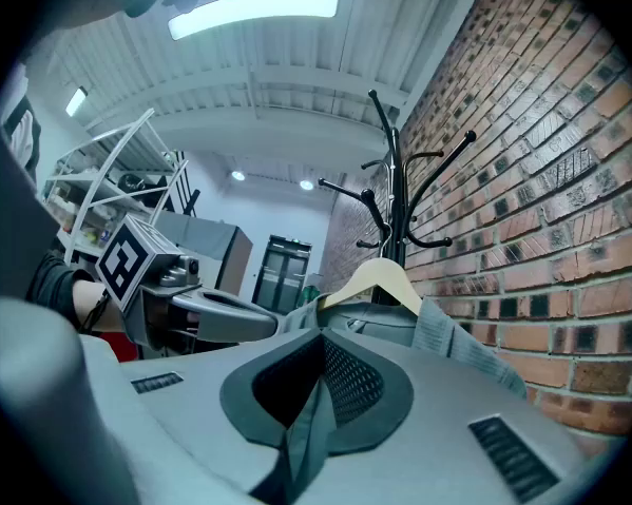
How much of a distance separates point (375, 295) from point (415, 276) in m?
0.461

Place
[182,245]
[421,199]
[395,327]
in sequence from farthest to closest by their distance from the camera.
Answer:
[182,245], [421,199], [395,327]

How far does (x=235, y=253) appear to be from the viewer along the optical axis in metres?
2.552

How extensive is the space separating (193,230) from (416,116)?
3185mm

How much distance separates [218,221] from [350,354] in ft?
9.421

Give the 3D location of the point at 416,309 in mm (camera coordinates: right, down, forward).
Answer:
(137, 80, 190)

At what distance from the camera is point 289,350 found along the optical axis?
82 mm

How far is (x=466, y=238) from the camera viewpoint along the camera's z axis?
14.67 inches

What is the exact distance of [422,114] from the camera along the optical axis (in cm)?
66.7

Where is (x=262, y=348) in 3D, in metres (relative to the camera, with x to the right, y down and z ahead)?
(-0.032, 0.057, 0.084)

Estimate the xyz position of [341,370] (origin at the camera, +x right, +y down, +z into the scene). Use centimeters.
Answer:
(1.4, 7.1, 8.2)

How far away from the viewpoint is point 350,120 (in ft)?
4.649

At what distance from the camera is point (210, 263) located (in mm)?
2117

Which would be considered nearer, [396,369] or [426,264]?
[396,369]

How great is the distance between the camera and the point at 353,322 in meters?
0.253

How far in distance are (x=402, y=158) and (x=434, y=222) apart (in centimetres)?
67.0

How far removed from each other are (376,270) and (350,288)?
54mm

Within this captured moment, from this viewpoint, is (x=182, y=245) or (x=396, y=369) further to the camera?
(x=182, y=245)

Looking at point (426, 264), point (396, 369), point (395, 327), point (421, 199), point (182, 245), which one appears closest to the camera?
point (396, 369)

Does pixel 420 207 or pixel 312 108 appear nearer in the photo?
pixel 420 207

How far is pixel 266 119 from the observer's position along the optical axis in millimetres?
1380

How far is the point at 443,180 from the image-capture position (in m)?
0.504

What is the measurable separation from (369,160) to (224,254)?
7.494 feet
